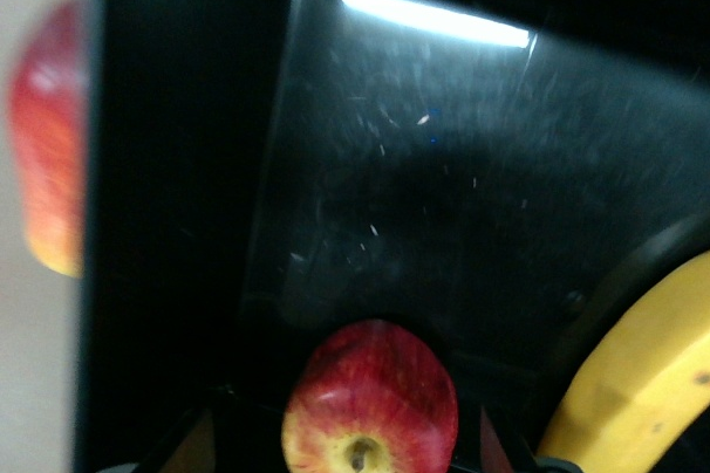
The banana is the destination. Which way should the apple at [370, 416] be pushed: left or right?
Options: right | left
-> right
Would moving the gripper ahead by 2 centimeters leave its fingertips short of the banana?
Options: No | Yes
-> No
